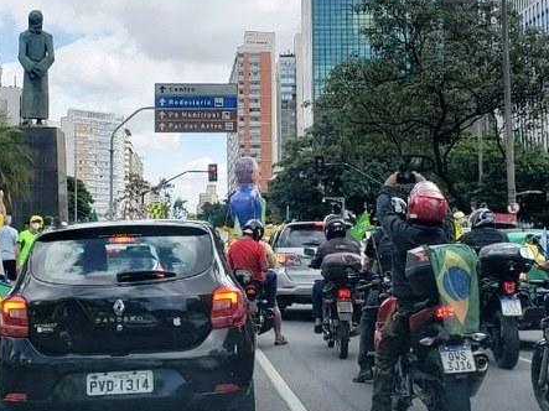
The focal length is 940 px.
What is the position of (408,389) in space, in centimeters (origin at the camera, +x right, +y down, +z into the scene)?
(97, 134, 707)

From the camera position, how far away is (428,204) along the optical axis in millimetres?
6822

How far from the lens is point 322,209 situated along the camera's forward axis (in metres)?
78.9

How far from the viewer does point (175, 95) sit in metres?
36.4

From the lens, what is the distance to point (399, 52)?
1333 inches

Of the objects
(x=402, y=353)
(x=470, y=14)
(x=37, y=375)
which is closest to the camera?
(x=37, y=375)

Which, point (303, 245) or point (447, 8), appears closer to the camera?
point (303, 245)

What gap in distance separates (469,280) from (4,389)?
311 centimetres

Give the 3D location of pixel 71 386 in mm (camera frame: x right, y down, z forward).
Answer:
(-1272, 1134, 5865)

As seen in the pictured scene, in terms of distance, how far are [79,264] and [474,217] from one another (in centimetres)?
581

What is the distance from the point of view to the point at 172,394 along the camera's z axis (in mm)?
5908

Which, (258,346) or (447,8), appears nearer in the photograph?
(258,346)

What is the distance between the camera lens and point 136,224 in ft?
21.2

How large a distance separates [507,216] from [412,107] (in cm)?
1267

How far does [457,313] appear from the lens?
20.8 feet

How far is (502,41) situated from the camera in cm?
3125

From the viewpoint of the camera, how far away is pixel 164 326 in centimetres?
599

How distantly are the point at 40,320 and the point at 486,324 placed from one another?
594cm

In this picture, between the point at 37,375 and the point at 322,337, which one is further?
the point at 322,337

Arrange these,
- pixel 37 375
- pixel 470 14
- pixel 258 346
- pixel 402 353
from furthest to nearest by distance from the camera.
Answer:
1. pixel 470 14
2. pixel 258 346
3. pixel 402 353
4. pixel 37 375

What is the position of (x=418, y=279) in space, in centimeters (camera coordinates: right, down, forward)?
(96, 49, 650)

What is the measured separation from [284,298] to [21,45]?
628 inches

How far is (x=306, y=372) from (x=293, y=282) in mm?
5699
